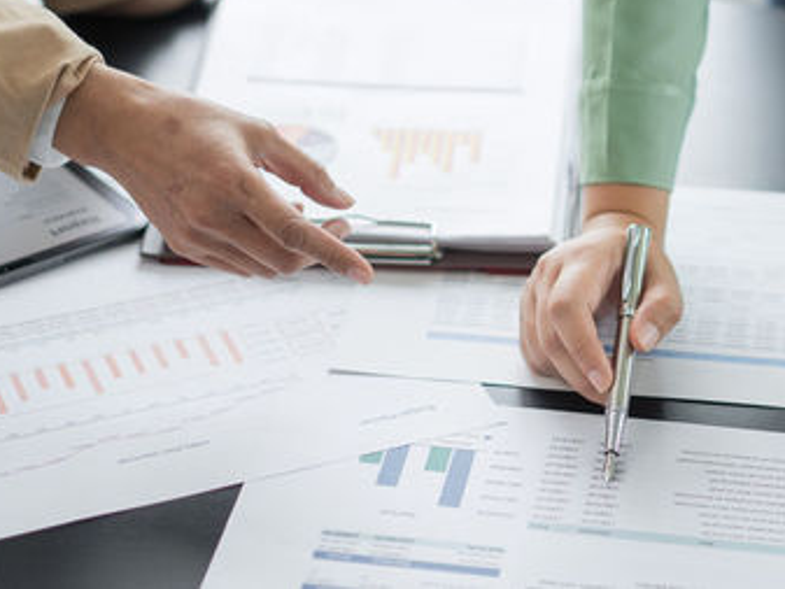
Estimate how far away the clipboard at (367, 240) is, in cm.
117.2
